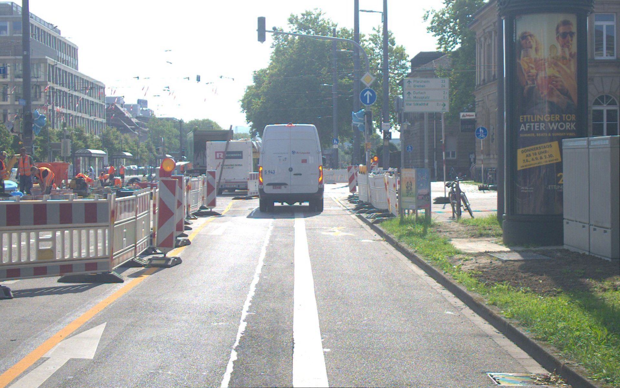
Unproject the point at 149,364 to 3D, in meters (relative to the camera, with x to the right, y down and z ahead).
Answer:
(-1.21, 1.31, 8.39)

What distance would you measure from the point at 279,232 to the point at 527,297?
12.3 m

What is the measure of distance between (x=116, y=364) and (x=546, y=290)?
5596 millimetres

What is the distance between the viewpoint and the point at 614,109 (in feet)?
173

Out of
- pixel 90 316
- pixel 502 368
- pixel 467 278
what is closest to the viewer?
pixel 502 368

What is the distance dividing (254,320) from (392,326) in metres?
1.38

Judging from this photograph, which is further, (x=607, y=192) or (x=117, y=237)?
(x=607, y=192)

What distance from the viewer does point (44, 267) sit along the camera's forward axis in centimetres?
1323

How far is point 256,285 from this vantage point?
45.3 feet

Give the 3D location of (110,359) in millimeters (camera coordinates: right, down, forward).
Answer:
(-1517, 1292, 8490)

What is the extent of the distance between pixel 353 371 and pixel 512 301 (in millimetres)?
3684

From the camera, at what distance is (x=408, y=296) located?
1283 centimetres

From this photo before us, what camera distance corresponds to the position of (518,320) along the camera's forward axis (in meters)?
10.2

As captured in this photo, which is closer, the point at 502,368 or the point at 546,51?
the point at 502,368

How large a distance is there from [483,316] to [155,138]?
6.96 meters

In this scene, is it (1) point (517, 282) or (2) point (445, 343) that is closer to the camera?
(2) point (445, 343)

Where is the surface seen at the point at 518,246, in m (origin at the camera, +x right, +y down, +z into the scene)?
(3.53, 0.94, 18.55)

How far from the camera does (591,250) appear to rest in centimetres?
1595

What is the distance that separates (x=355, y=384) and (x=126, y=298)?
510 cm

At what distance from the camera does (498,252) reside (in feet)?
54.1

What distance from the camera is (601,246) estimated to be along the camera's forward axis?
15.5 m

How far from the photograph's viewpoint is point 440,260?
53.0 ft

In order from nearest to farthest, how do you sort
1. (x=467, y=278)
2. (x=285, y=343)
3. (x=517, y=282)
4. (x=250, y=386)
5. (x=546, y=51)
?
(x=250, y=386)
(x=285, y=343)
(x=517, y=282)
(x=467, y=278)
(x=546, y=51)
